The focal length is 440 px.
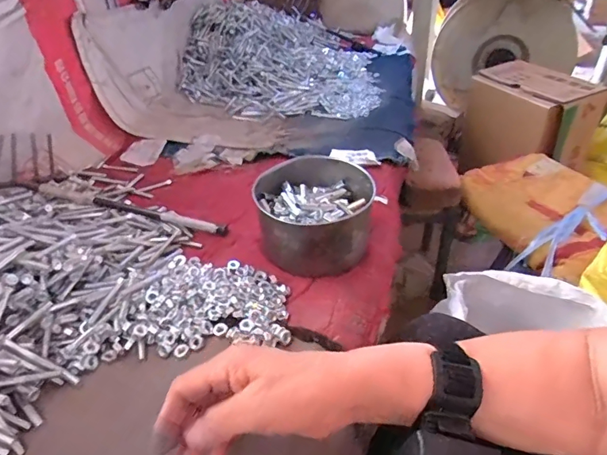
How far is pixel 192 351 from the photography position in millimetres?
418

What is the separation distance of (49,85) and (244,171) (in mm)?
324

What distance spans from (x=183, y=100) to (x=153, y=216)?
0.436 m

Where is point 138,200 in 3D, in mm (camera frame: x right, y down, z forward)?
(-240, -40, 649)

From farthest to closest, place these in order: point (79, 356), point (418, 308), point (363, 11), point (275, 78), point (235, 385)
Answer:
1. point (363, 11)
2. point (418, 308)
3. point (275, 78)
4. point (79, 356)
5. point (235, 385)

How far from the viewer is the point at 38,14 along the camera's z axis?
0.645 metres

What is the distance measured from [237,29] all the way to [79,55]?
451mm

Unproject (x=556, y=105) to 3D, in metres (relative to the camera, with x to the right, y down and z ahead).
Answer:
(0.617, -0.297, 1.047)

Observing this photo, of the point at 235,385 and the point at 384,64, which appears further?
the point at 384,64

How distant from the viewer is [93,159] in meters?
0.760

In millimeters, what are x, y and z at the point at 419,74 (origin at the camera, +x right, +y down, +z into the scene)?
(379, -499, 1404)

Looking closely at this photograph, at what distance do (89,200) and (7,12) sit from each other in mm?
275

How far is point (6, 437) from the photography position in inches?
13.98

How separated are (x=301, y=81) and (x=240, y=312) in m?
0.688

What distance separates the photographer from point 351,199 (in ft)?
1.817

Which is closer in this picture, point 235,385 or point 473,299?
point 235,385

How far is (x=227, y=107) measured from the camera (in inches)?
36.49

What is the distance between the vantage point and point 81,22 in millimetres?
728

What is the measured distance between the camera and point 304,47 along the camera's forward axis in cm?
109.5

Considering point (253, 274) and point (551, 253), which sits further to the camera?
point (551, 253)

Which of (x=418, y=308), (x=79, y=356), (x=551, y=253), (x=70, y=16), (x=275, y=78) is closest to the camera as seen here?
(x=79, y=356)

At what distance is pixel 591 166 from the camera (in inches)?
50.90

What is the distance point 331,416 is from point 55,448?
223 mm
